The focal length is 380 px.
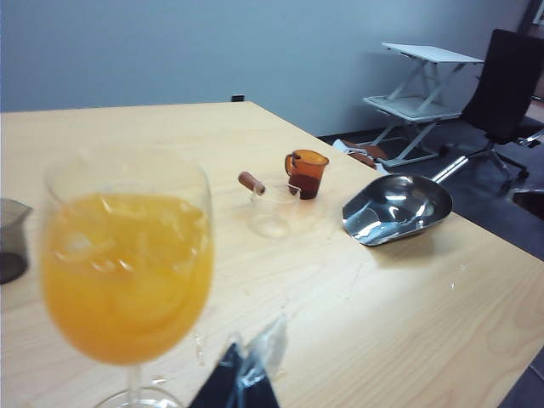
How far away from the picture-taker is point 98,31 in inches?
64.29

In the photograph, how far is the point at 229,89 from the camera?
2250 mm

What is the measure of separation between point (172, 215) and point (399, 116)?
275.8 cm

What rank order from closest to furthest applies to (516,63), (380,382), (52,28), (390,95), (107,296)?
(107,296)
(380,382)
(52,28)
(516,63)
(390,95)

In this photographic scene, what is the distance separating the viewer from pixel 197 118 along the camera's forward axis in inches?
32.90

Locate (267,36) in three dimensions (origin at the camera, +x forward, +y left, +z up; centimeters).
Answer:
(221.9, 6.8, 96.8)

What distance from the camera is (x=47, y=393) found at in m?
0.28

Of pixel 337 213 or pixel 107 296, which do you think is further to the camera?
pixel 337 213

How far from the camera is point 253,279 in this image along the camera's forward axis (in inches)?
16.50

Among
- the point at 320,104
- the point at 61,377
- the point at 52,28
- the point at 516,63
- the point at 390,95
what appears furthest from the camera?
the point at 390,95

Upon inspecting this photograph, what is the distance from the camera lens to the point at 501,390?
346 mm

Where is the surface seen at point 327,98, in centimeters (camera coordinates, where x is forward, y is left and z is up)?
(280.4, -35.2, 77.7)

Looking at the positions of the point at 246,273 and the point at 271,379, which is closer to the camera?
the point at 271,379

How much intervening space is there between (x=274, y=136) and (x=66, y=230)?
26.91 inches

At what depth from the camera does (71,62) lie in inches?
64.21

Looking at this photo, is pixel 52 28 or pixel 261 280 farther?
pixel 52 28

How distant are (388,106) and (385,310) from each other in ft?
8.74

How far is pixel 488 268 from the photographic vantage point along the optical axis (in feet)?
1.70

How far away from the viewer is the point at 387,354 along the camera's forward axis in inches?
14.15

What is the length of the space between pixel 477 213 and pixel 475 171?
2.621 feet

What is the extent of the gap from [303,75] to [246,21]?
580 mm

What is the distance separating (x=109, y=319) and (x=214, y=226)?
33.2cm

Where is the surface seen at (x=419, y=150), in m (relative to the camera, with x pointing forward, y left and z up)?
(3.232, -1.171, 0.453)
